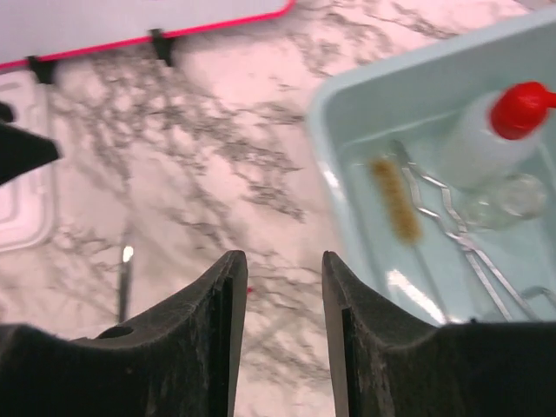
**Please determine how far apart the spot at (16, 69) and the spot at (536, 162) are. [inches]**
~22.9 inches

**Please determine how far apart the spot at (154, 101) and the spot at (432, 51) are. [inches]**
~12.5 inches

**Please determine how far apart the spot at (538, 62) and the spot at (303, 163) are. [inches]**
~8.7 inches

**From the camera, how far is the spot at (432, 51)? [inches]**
9.8 inches.

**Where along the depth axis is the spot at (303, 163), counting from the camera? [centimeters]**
It's 40.3 centimeters away.

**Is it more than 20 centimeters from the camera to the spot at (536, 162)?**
Yes

